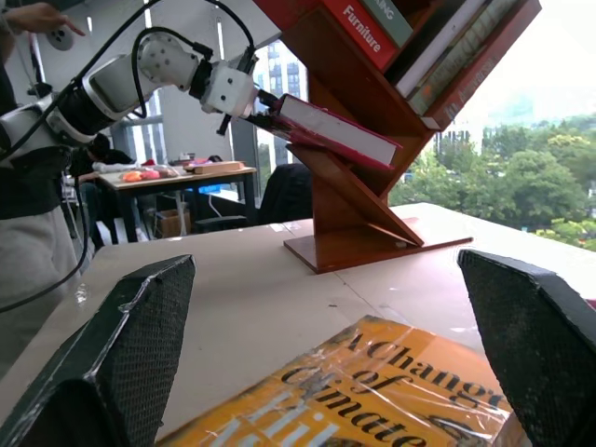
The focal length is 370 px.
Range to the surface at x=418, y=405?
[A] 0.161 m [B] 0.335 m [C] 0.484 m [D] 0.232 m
[D]
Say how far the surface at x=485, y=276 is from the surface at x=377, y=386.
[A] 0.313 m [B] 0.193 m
[B]
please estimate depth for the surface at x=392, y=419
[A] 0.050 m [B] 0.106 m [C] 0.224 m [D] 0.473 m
[C]
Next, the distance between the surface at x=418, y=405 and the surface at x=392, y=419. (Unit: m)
0.021 m
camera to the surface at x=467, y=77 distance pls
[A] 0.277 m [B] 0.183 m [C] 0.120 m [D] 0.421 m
[D]
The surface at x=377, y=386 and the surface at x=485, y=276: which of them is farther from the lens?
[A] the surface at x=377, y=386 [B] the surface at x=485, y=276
[A]
